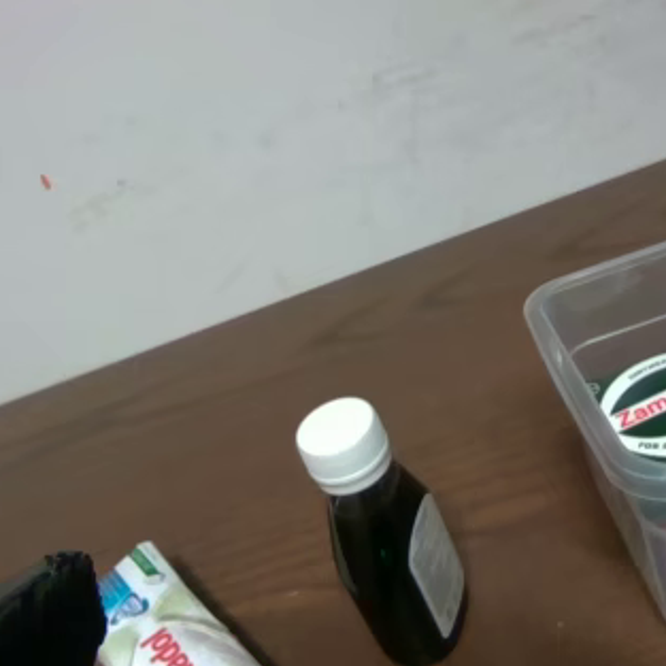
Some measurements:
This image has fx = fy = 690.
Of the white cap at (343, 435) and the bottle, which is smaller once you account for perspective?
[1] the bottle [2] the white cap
2
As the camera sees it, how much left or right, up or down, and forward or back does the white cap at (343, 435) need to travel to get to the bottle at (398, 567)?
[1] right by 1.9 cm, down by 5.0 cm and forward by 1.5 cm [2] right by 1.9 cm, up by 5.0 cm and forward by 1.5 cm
1
